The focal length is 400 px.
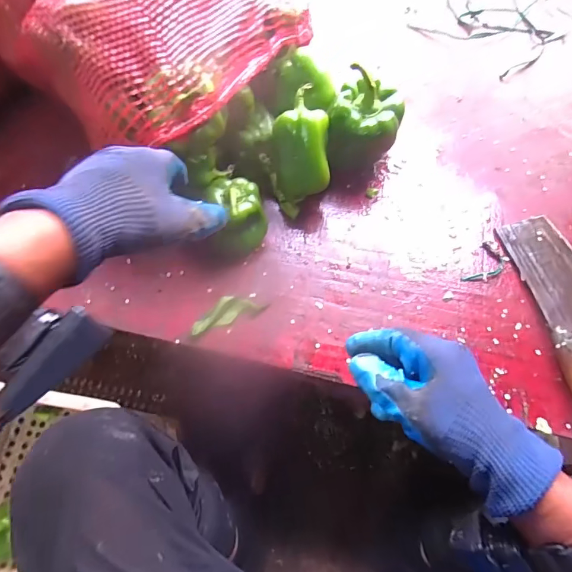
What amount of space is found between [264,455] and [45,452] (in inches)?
19.36

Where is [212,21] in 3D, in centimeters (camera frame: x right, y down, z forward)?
(-7.0, -25.3, 38.9)

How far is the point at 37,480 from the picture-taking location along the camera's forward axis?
0.300m

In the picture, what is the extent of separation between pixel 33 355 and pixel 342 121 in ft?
1.311

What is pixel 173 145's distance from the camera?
38.3 cm

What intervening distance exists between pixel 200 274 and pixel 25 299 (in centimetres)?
28.5

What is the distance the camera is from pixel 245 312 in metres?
0.476

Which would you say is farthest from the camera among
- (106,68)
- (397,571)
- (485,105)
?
(397,571)

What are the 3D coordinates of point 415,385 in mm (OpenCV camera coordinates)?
(96, 74, 296)

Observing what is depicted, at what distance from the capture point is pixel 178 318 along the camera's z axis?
18.82 inches

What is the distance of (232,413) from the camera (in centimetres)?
76.2

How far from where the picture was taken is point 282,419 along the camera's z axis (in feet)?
2.487

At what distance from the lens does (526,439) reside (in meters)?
0.277

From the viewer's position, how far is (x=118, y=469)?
0.312 meters

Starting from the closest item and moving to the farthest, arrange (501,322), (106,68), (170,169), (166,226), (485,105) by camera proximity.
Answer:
(166,226) < (170,169) < (106,68) < (501,322) < (485,105)

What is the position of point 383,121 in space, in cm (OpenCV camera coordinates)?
(11.4, -19.2, 47.0)

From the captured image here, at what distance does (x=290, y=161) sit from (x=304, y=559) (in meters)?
0.648

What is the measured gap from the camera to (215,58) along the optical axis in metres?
0.384

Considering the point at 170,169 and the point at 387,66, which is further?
the point at 387,66

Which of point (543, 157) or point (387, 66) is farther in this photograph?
point (387, 66)

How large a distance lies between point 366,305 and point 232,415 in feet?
1.363

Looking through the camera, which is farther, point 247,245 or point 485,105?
point 485,105
